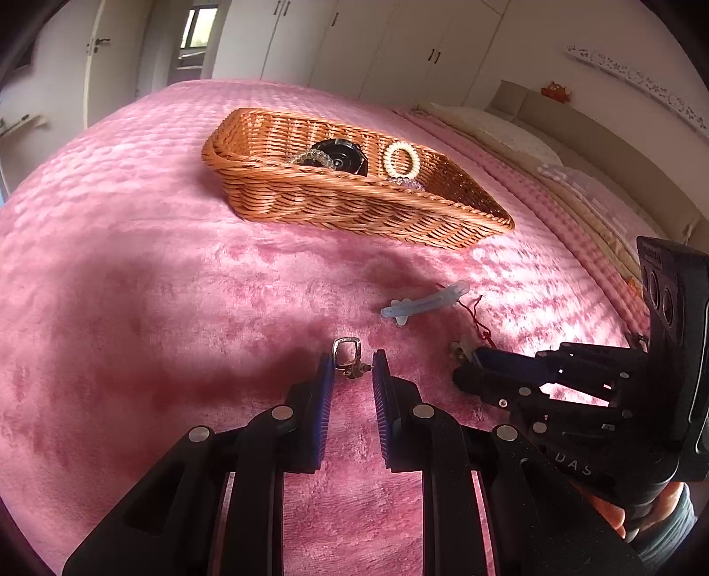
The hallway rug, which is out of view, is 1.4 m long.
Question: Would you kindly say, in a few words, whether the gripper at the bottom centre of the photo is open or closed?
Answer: Slightly open

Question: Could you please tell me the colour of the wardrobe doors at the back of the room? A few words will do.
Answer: White

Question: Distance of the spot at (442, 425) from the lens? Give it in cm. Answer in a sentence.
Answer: In this image, the depth of the spot at (442, 425) is roughly 6.9 centimetres.

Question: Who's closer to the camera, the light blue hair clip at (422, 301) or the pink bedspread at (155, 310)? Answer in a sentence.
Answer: Comparing the light blue hair clip at (422, 301) and the pink bedspread at (155, 310), the smaller distance from the camera belongs to the pink bedspread.

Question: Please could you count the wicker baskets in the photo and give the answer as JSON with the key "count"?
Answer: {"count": 1}

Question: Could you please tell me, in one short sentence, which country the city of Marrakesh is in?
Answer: Marrakesh is in Morocco.

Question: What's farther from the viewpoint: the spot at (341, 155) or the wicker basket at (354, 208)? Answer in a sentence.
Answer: Between the spot at (341, 155) and the wicker basket at (354, 208), the one lying at greater depth is the spot at (341, 155).

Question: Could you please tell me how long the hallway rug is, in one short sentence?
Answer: The hallway rug is 1.4 m long.

